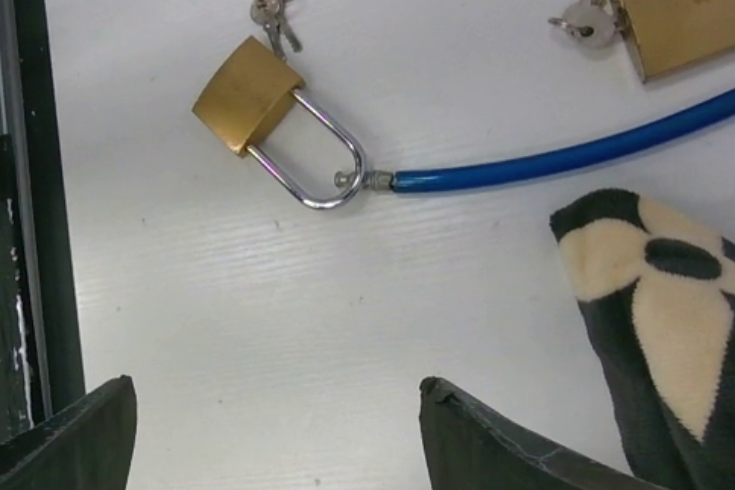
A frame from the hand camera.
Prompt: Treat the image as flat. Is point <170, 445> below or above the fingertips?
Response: below

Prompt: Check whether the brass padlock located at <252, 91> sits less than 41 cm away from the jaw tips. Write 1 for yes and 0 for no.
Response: 1

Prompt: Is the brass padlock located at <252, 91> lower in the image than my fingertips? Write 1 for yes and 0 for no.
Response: 0

